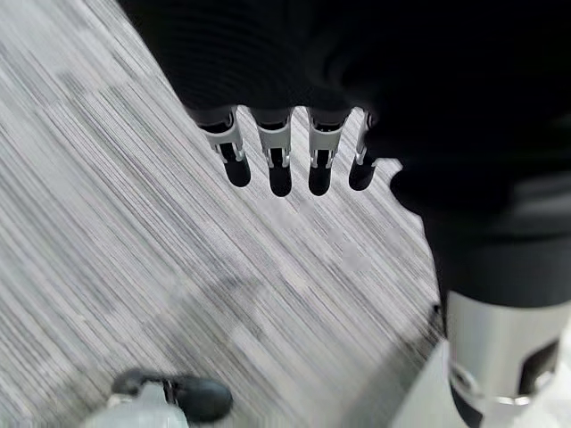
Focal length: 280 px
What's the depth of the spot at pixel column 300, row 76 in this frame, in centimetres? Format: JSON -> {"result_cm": 7.2}
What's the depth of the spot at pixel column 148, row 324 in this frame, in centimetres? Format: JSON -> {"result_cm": 45.7}
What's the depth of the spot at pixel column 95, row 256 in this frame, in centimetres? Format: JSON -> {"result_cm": 46.8}
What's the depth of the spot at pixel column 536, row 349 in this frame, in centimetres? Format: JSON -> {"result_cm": 6.2}
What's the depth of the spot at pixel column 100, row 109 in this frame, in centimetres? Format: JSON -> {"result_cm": 56.0}
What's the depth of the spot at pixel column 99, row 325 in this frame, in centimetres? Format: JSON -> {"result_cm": 43.9}
